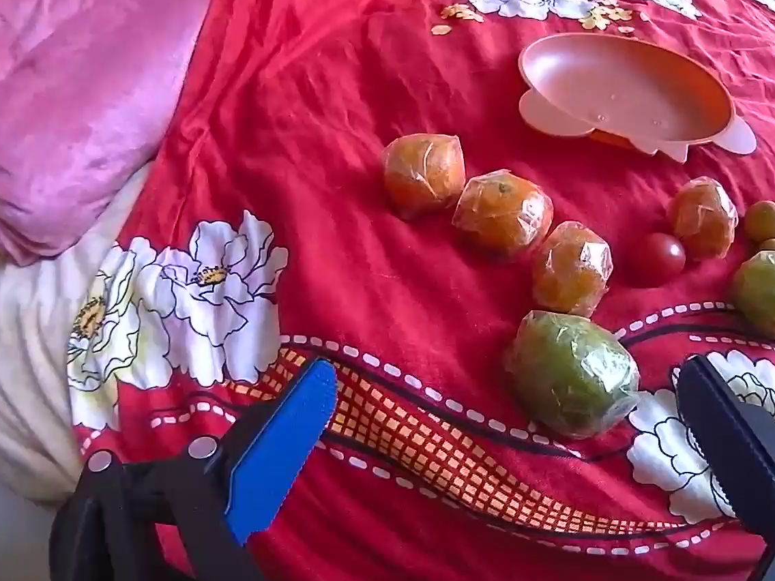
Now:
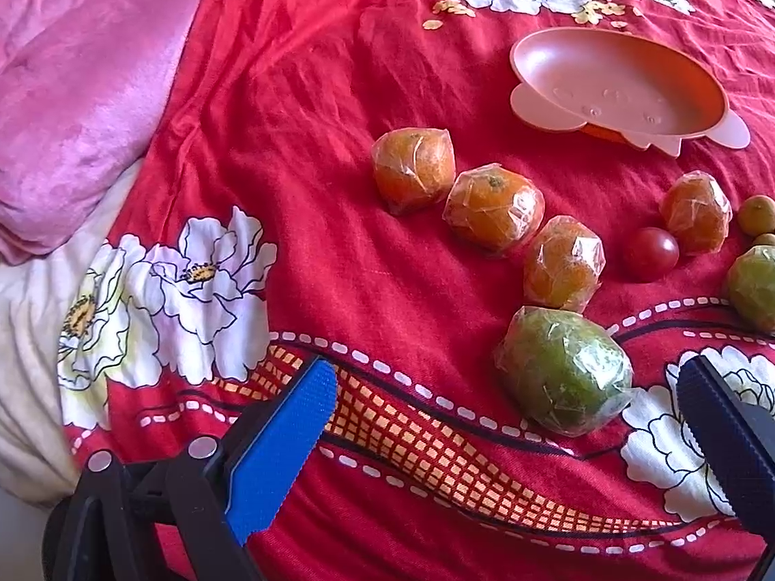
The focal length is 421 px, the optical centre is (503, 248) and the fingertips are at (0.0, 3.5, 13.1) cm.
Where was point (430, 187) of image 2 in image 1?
[440, 193]
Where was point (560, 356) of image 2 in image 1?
[568, 360]
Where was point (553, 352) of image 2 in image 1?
[561, 356]
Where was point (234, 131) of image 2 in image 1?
[243, 135]
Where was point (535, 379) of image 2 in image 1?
[544, 382]
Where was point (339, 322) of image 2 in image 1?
[349, 324]
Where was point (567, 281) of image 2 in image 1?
[576, 286]
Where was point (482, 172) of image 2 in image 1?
[491, 177]
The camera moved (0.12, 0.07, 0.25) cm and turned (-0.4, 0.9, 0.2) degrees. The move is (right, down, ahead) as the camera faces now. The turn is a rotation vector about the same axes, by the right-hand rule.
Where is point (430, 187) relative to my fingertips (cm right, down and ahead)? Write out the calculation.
Match in image 1: (440, 193)
Lens distortion: small
With the camera's turn undone = (440, 193) rotated by (0.4, -0.9, -0.2) degrees = (433, 190)
Shift in x = 433 - 430 = 3 px, too small to triangulate
Depth ~ 19.5 cm
Right of the camera = (x - centre x) * depth / focal length = (430 - 503) * 19.5 / 421 = -3.4 cm
Down from the camera = (y - centre y) * depth / focal length = (187 - 248) * 19.5 / 421 = -2.8 cm
From the fingertips = (right, down, depth) - fingertips = (-3.4, -2.8, 19.5) - (0.0, 3.5, 13.1) = (-3.4, -6.3, 6.4) cm
Between the fingers? no
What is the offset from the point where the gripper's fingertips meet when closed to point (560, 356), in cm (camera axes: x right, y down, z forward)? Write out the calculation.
Match in image 1: (568, 360)
Lens distortion: small
With the camera's turn undone = (568, 360) rotated by (0.4, -0.9, -0.2) degrees = (562, 356)
Shift in x = 562 - 560 = 2 px, too small to triangulate
Depth ~ 14.4 cm
Right of the camera = (x - centre x) * depth / focal length = (560 - 503) * 14.4 / 421 = 1.9 cm
Down from the camera = (y - centre y) * depth / focal length = (356 - 248) * 14.4 / 421 = 3.7 cm
From the fingertips = (right, down, depth) - fingertips = (1.9, 3.7, 14.4) - (0.0, 3.5, 13.1) = (1.9, 0.2, 1.3) cm
Between the fingers? maybe
